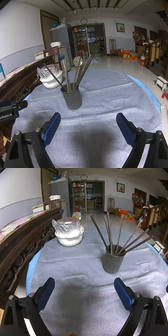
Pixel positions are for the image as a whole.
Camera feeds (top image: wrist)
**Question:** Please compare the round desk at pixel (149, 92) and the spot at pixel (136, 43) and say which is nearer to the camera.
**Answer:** the round desk at pixel (149, 92)

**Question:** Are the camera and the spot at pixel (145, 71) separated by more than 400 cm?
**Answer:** no

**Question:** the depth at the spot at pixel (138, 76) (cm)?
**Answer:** 185.8 cm

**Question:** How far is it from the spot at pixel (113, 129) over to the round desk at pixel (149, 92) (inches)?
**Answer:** 13.4 in

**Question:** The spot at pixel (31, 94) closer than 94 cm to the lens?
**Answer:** yes

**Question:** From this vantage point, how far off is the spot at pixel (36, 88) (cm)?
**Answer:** 60.9 cm

